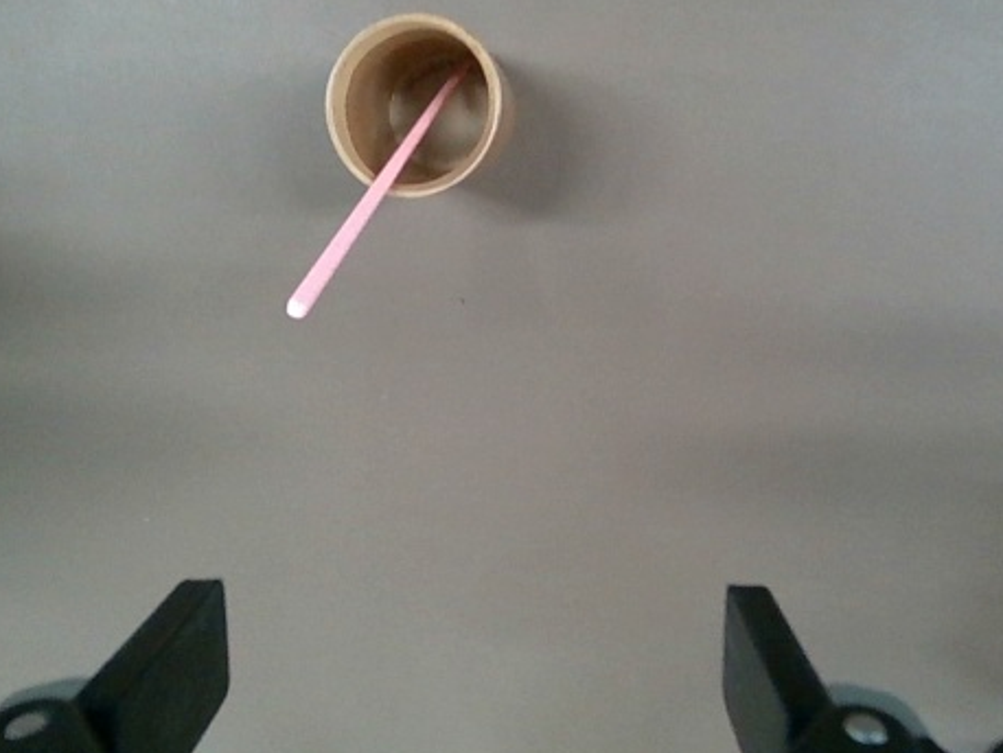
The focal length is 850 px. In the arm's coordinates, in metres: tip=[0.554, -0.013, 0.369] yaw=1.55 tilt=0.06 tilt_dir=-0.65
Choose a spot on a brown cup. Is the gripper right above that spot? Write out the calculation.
Brown cup: at (371, 75)
Where the gripper would land: (538, 294)
Error right in the image ≈ -0.081 m
Error up in the image ≈ 0.126 m
Image right, in the arm's axes = (cos(yaw), sin(yaw)) = (cos(1.55), sin(1.55)) = (0.021, 1.000)
Image up, in the arm's axes = (-sin(yaw), cos(yaw)) = (-1.000, 0.021)
Move = error right · image right + error up · image up = -0.081 · (0.021, 1.000) + 0.126 · (-1.000, 0.021) = (-0.128, -0.078) m
New position = tip + move = (0.554, -0.013) + (-0.128, -0.078) = (0.426, -0.091) m
Distance to move = √((-0.128)² + (-0.078)²) = 0.150 m
Lined up (within 0.02 m)? 0.150 ≥ 0.02, so no
